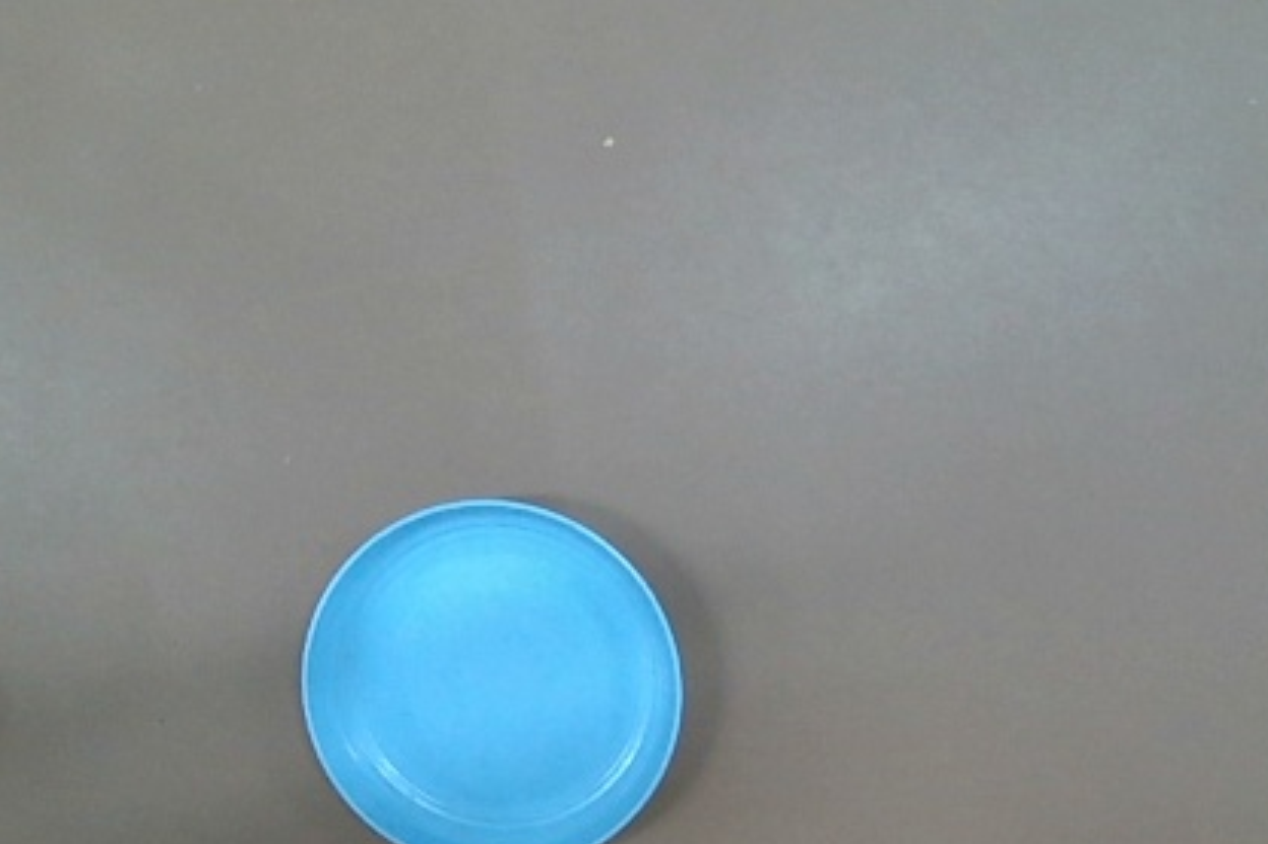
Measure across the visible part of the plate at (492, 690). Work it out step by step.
Physical span ≈ 19.6 cm
Opposite edges: (303, 687), (681, 687)
Apparent span = 681 − 303 = 378 px
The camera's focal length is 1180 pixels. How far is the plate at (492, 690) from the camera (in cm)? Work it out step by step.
Distance = focal length × physical span / apparent span = 1180 × 19.6 / 378 = 61.2 cm
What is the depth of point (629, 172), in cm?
58.7
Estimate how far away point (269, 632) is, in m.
0.632
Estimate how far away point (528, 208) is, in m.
0.592
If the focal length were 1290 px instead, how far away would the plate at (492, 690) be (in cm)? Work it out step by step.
Distance = focal length × physical span / apparent span = 1290 × 19.6 / 378 = 66.9 cm
